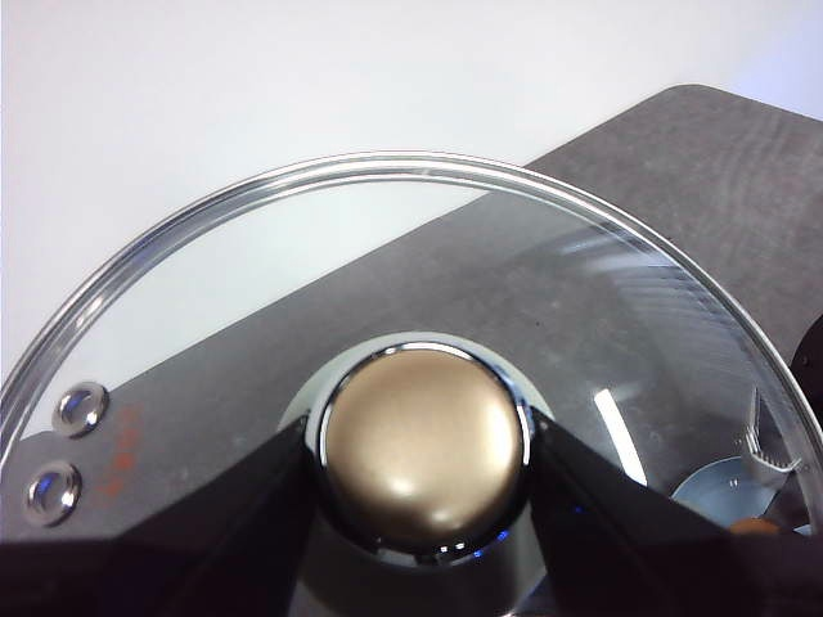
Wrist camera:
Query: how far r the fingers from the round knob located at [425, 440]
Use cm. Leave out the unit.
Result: 3.3
